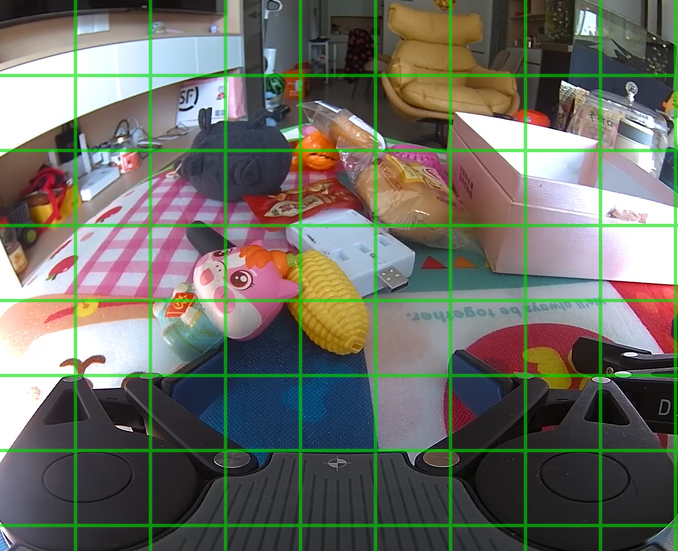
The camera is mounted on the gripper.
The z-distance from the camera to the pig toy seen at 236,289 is 14.6 centimeters.
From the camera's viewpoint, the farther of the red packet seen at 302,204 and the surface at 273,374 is the red packet seen at 302,204.
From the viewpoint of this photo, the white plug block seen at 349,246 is 20.4 centimeters away.
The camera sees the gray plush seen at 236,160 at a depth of 25.4 centimeters.
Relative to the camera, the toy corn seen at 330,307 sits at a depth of 15.3 centimeters.
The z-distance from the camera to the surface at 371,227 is 22.3 centimeters.
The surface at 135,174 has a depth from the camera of 112.2 centimeters.
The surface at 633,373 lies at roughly 8.9 centimeters from the camera.
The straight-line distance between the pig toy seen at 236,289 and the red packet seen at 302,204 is 12.0 centimeters.
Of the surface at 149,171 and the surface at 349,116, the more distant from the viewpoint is the surface at 149,171.
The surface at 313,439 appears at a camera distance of 12.8 centimeters.
